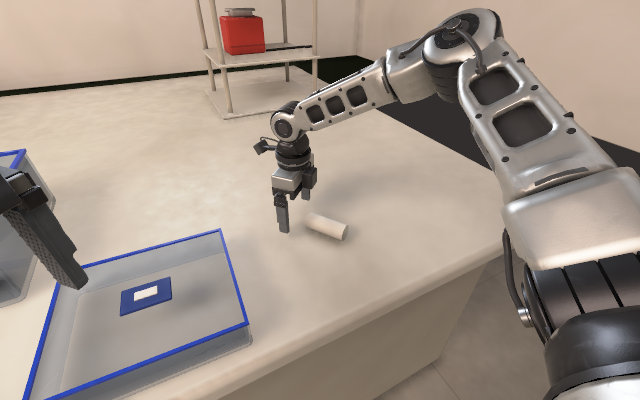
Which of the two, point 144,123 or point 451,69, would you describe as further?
point 144,123

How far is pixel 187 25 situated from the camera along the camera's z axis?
1638 mm

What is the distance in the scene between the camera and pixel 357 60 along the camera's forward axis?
11.901 ft

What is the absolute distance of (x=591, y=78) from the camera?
104.1 centimetres

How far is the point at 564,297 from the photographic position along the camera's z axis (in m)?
0.189

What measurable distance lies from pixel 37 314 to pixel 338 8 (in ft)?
7.047

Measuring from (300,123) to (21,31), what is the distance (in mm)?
1715

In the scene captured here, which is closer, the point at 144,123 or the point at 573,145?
the point at 573,145

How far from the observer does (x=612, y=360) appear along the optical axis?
0.146 m

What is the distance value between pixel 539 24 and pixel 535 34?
3.4cm

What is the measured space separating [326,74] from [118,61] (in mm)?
2389

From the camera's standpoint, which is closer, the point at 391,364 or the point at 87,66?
the point at 391,364

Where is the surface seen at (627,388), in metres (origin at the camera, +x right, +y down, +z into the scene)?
(0.132, 0.081, 0.128)

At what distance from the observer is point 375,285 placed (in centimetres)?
54.8

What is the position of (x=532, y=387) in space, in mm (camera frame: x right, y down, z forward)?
(803, 709, 1126)

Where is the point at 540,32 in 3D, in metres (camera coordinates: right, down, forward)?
(0.843, -0.640, 1.139)

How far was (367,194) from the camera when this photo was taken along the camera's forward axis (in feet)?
2.558

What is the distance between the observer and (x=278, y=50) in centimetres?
130.4

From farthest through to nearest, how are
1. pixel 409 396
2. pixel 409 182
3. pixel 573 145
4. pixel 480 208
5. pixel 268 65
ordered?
pixel 268 65, pixel 409 396, pixel 409 182, pixel 480 208, pixel 573 145

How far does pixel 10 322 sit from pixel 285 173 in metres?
0.509

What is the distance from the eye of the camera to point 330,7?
76.23 inches

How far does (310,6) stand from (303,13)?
2.41 inches

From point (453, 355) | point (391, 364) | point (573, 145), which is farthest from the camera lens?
point (453, 355)
